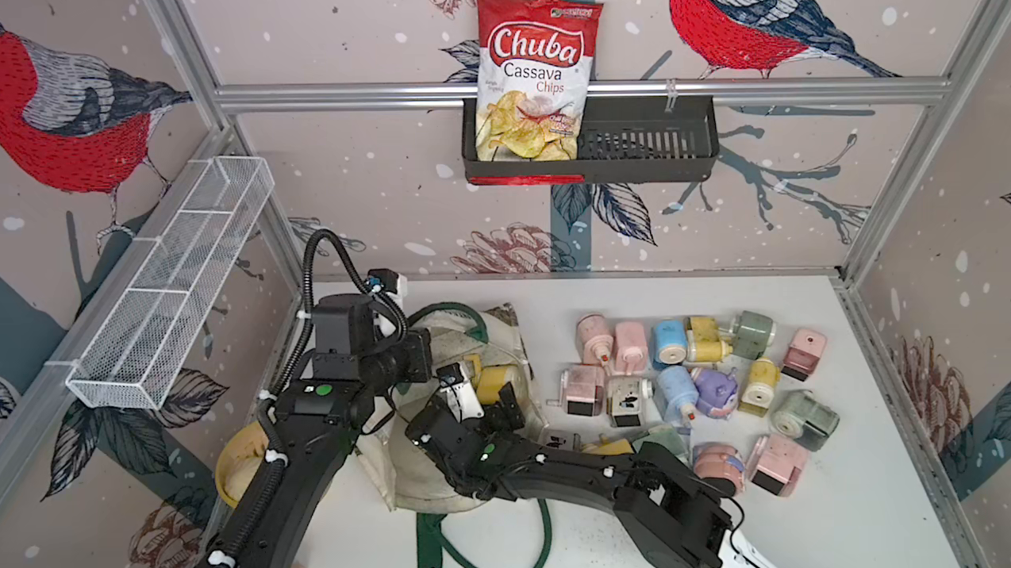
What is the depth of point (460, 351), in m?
1.043
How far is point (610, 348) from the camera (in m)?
1.045
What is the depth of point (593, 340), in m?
1.026
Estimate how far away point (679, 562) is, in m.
0.599
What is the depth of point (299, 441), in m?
0.526
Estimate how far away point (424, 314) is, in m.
0.885
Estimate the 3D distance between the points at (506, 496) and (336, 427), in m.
0.271
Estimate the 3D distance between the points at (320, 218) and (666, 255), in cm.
72.5
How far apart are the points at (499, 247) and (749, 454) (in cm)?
64.1
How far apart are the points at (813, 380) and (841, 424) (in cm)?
12.1
